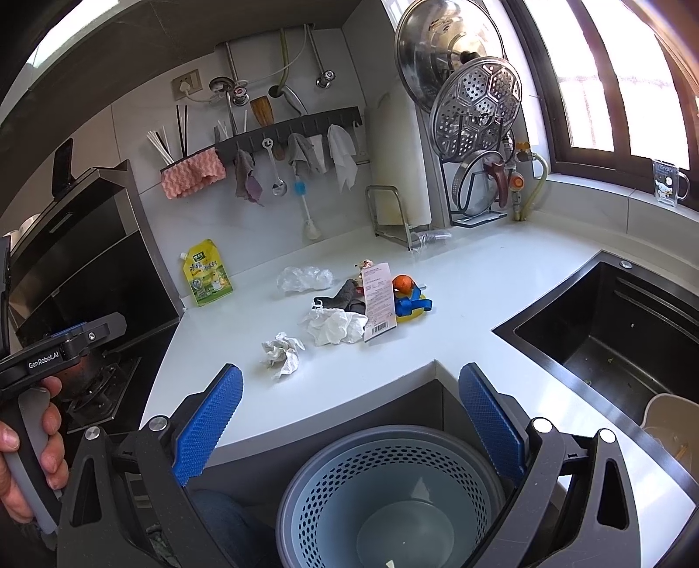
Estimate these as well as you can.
The estimated depth of the grey perforated bin at <392, 493> from the camera is 15.6 inches.
The distance of the grey perforated bin at <392, 493> from the paper ball at <282, 351> is about 13.3 inches.
The distance between the lens and the paper ball at <282, 351> is 14.8 inches.
From the camera's viewpoint, the closer of the spot at <211, 264> and the spot at <394, 467> is the spot at <394, 467>.
